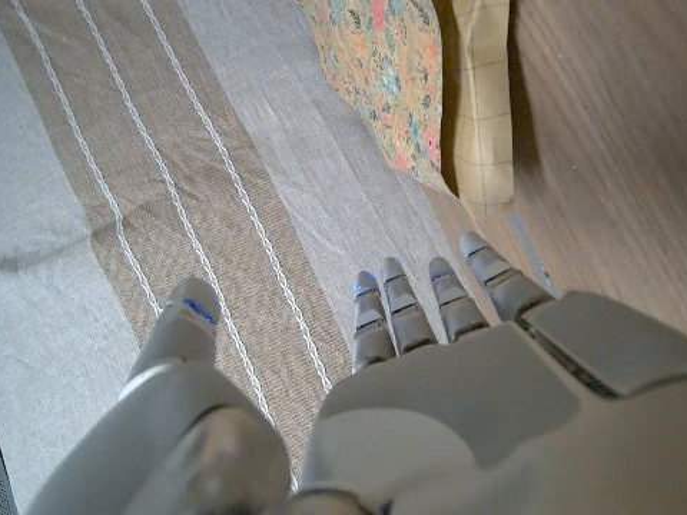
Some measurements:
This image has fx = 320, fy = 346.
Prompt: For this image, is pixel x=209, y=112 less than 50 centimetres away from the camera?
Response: No.

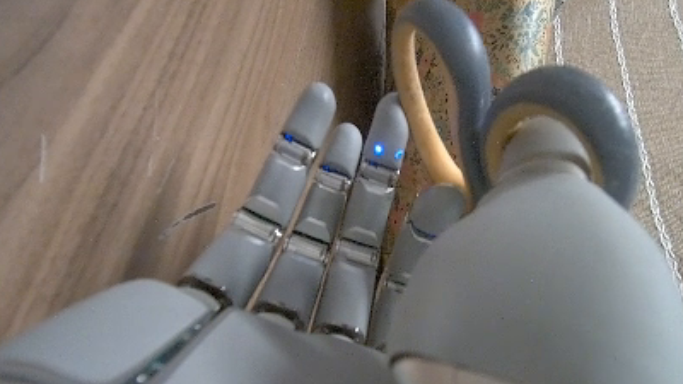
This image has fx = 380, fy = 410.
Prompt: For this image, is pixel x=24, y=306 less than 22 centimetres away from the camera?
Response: Yes.

